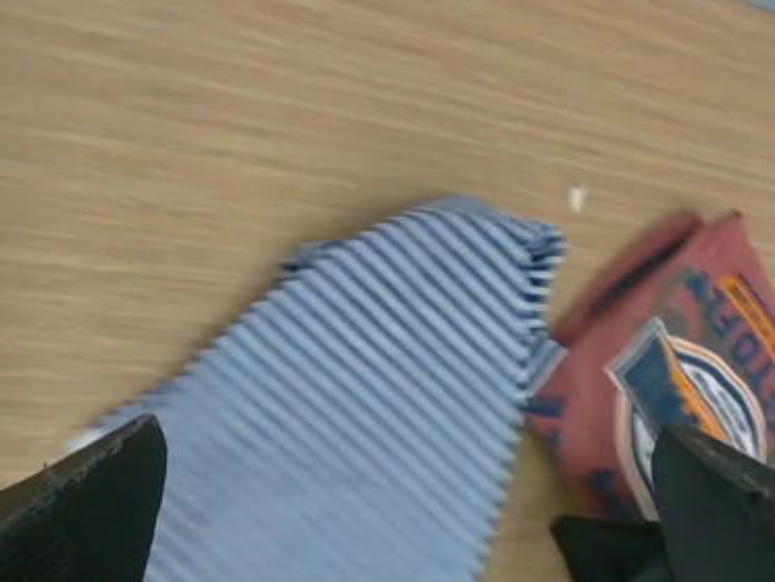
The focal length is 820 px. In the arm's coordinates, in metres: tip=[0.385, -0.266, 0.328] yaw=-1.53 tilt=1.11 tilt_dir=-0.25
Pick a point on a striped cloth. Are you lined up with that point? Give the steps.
Striped cloth: at (342, 432)
Where the gripper would land if lowered straight down: (121, 465)
Offset right in the picture ≈ 0.114 m
Offset up in the picture ≈ 0.018 m
Picture right, in the arm's axes = (cos(yaw), sin(yaw)) = (cos(-1.53), sin(-1.53)) = (0.041, -0.999)
Picture up, in the arm's axes = (-sin(yaw), cos(yaw)) = (0.999, 0.041)
Move = offset right · picture right + offset up · picture up = 0.114 · (0.041, -0.999) + 0.018 · (0.999, 0.041) = (0.023, -0.113) m
Target = tip + move = (0.385, -0.266) + (0.023, -0.113) = (0.408, -0.379) m
Distance to move = √(0.023² + (-0.113)²) = 0.115 m
Lined up (within 0.02 m)? 0.115 ≥ 0.02, so no
